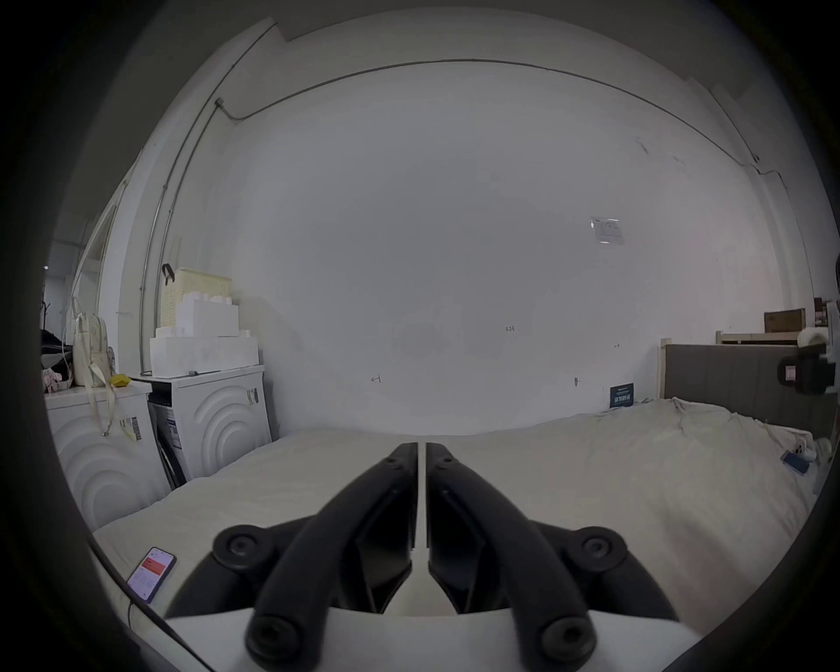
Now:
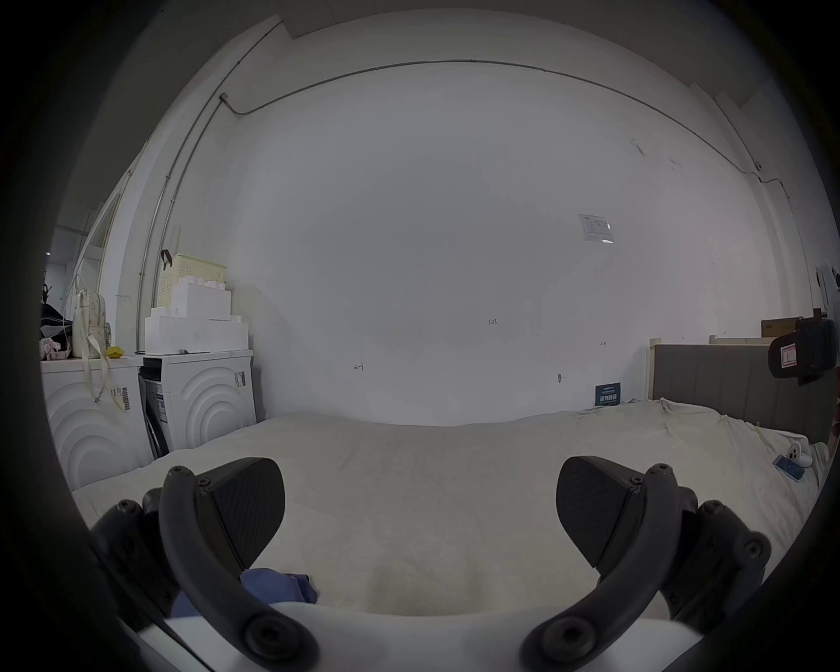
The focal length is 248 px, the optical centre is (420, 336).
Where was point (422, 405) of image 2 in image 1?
[442, 415]
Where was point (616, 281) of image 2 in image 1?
[627, 283]
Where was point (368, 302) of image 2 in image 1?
[382, 313]
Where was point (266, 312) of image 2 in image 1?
[275, 325]
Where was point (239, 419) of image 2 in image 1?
[254, 438]
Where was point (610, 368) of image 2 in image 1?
[623, 369]
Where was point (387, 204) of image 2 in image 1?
[398, 211]
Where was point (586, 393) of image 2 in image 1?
[601, 394]
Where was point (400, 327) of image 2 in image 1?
[417, 337]
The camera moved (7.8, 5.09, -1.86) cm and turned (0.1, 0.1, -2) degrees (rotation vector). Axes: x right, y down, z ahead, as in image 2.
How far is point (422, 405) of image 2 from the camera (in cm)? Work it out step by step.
Match in image 1: (442, 415)
Lens distortion: small
Without the rotation = (442, 415) rotated by (-0.1, -0.1, 2) degrees = (439, 416)
Shift in x = 439 - 422 = 17 px
Pixels from centre = 439 - 420 = 19 px
Depth = (focal length × move right - pixels from centre × move ahead) / shift = (248 × 7.8 - 19 × (-1.86)) / 17 = (1934.4 - (-35.34)) / 17 = 1969.74 / 17 = 115.9 cm
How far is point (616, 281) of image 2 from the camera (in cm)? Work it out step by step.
Match in image 1: (627, 283)
Lens distortion: too large to triangulate
Depth ≈ 106.6 cm
